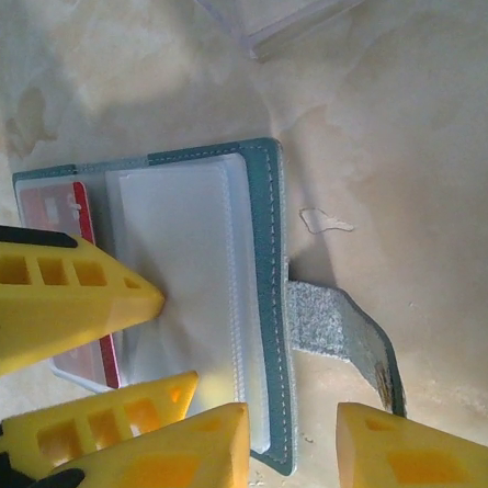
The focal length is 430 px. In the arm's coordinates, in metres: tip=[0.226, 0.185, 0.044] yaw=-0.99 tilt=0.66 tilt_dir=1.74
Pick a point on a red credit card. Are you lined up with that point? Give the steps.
Red credit card: at (53, 207)
Where the gripper would land, going straight down: (361, 369)
Error right in the image ≈ -0.139 m
Error up in the image ≈ 0.040 m
Image right, in the arm's axes = (cos(yaw), sin(yaw)) = (cos(-0.99), sin(-0.99)) = (0.549, -0.836)
Image up, in the arm's axes = (-sin(yaw), cos(yaw)) = (0.836, 0.549)
Move = error right × image right + error up × image up = -0.139 × (0.549, -0.836) + 0.040 × (0.836, 0.549) = (-0.043, 0.138) m
New position = tip + move = (0.226, 0.185) + (-0.043, 0.138) = (0.183, 0.323) m
Distance to move = √((-0.043)² + 0.138²) = 0.145 m
Lined up (within 0.02 m)? 0.145 ≥ 0.02, so no
